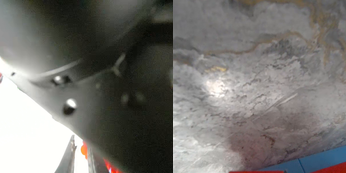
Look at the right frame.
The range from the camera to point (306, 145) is 0.13 m.
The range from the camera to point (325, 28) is 0.07 m.
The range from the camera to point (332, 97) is 0.10 m.
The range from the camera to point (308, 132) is 0.12 m.
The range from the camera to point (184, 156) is 0.09 m.
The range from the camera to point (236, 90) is 0.08 m.
